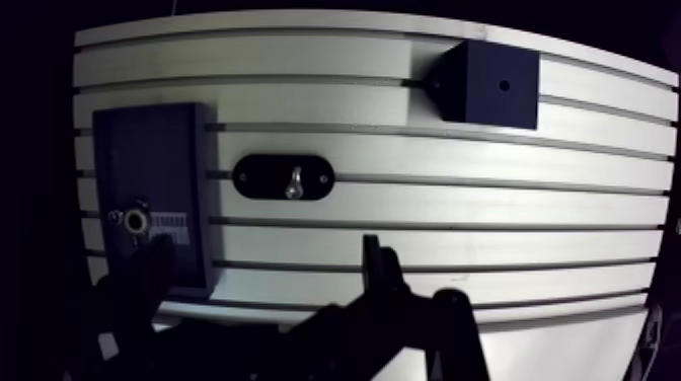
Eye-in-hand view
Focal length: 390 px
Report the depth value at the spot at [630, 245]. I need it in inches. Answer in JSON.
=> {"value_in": 16.7}
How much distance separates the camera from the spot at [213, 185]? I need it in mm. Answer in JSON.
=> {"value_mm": 401}
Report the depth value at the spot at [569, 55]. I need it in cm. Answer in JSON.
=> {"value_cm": 37.1}
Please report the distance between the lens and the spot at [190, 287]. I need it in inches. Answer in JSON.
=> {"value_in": 15.8}
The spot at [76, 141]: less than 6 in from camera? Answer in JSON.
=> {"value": false}
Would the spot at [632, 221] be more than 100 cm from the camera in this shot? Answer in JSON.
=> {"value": false}
